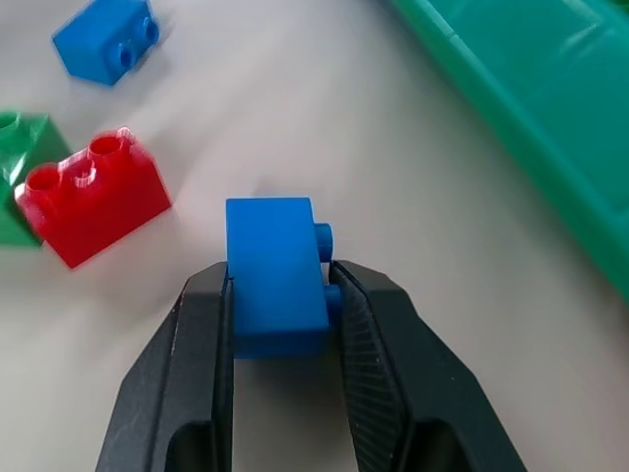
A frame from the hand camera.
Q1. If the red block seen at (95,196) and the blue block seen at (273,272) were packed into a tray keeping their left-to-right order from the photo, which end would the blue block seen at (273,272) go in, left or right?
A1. right

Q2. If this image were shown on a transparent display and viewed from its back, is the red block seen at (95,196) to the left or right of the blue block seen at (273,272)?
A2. right

